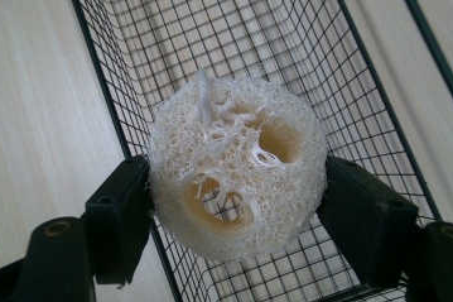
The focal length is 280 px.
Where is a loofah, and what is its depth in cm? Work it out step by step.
Pixel: (237, 144)
Endpoints: (228, 261), (244, 79)
Size in the image = sqrt((244 - 228)^2 + (261 - 79)^2) = 183 px
Actual size: about 5.7 cm
Distance from the camera = focal length * actual size / size in the image = 280 * 5.7 / 183 = 8.7 cm
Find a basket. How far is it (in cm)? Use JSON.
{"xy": [284, 41], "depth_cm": 23.4}
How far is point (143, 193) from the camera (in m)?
0.084
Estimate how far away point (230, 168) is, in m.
0.083
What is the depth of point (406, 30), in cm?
22.7
